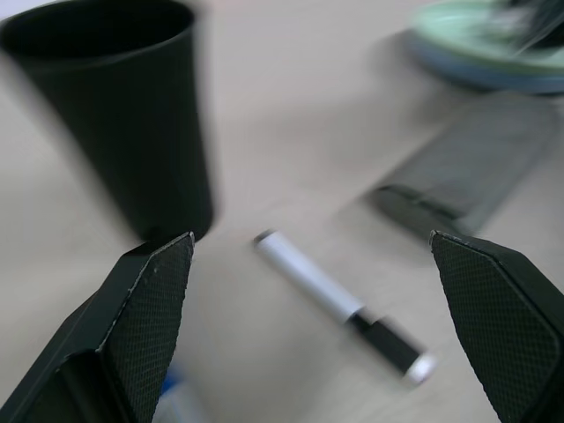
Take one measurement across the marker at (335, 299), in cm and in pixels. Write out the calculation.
True span ~ 11.2 cm
Edges: (258, 236), (428, 374)
Apparent span = sqrt((428 - 258)**2 + (374 - 236)**2) = 219 px
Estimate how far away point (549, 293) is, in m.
0.064
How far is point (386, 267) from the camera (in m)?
0.190
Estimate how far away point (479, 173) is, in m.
0.208
